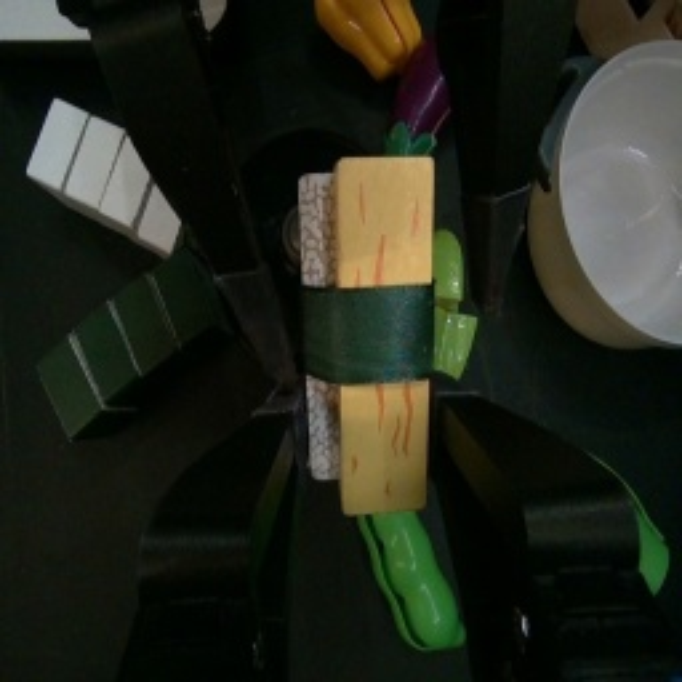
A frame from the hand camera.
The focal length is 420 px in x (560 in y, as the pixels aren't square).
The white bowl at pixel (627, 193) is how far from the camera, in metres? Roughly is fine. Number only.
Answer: 0.24
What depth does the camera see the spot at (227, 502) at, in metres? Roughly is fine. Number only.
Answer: 0.08
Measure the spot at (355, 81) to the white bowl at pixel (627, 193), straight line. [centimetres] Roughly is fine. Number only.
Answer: 17
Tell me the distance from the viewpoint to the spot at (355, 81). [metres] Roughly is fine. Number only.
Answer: 0.26
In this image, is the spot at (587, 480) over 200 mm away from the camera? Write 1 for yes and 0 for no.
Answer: 0
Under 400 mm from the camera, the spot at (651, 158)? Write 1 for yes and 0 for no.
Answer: 1
